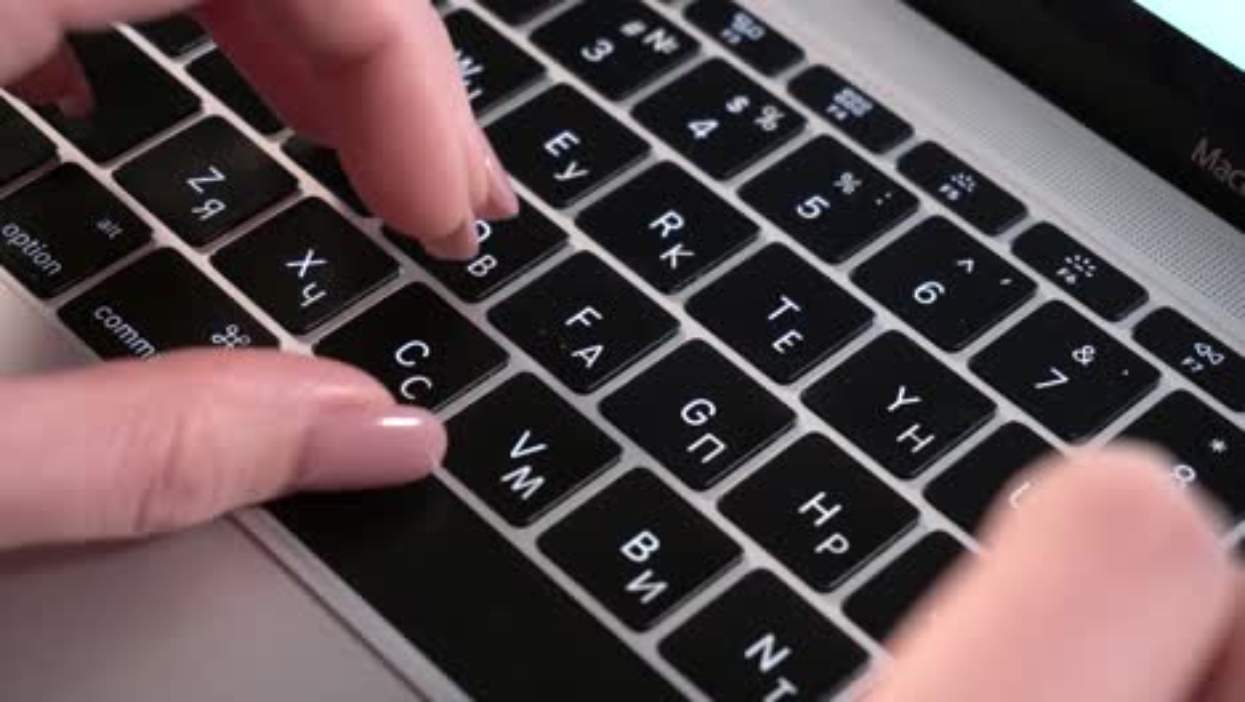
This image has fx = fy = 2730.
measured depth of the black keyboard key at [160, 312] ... 34 cm.
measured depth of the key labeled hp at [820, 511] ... 33 cm.
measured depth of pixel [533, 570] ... 32 cm.
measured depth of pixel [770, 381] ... 34 cm.
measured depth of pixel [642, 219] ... 36 cm.
